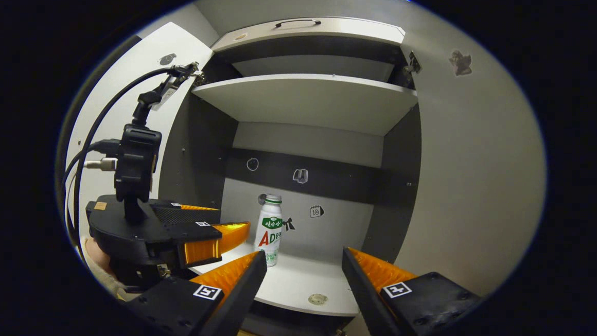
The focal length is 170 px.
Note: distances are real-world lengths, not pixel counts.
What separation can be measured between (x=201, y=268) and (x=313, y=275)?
26.2 centimetres

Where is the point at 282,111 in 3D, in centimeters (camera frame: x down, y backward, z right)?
(-17.5, -42.0, -4.3)

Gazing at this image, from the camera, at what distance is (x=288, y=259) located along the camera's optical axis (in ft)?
1.266

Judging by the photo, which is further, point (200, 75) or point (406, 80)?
point (200, 75)

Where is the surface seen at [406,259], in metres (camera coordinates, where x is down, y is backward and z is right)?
(0.128, -0.143, 0.137)

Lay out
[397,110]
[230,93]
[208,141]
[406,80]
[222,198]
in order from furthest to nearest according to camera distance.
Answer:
[222,198] → [208,141] → [230,93] → [397,110] → [406,80]

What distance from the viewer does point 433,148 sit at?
0.147 meters

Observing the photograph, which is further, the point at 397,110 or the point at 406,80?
the point at 397,110

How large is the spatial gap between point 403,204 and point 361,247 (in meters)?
0.261

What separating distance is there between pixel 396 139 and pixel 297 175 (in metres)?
0.294

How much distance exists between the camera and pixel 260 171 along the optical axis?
503 millimetres

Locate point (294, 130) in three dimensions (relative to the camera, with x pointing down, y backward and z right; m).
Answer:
(-0.132, -0.503, -0.012)

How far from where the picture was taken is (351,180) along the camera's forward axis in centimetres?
44.4

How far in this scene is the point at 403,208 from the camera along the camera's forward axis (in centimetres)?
22.9

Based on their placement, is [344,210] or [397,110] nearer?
[397,110]

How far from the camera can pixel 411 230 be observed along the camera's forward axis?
160 mm

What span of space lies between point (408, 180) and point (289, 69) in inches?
18.88

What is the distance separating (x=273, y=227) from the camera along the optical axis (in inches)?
12.85

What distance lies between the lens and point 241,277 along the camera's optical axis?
0.087 metres

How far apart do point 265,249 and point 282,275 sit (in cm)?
8.5

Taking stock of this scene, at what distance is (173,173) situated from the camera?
12.31 inches

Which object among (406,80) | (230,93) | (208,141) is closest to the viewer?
(406,80)

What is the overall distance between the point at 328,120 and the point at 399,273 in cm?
42.4
